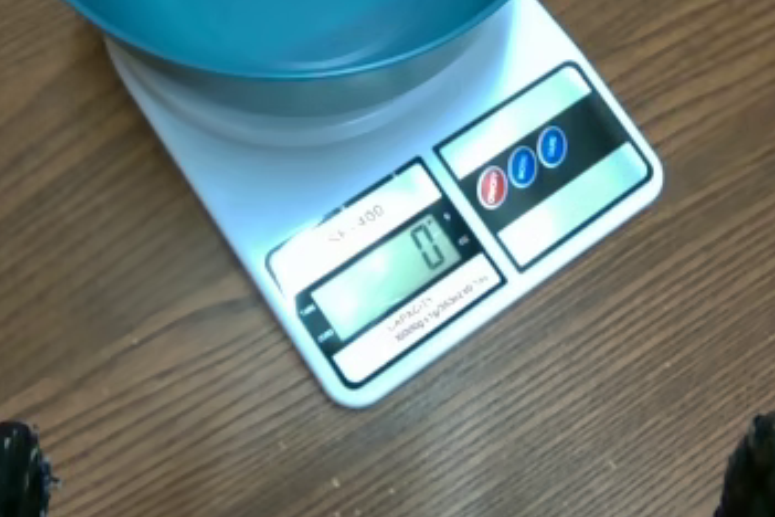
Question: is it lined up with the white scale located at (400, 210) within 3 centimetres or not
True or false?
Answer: False

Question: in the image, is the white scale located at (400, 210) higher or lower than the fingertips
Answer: In the image, the white scale located at (400, 210) appears higher than the fingertips.

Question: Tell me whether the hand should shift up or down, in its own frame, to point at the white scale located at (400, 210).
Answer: Move down.

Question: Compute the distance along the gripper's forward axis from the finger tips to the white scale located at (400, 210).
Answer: Estimated 16.0 centimetres.

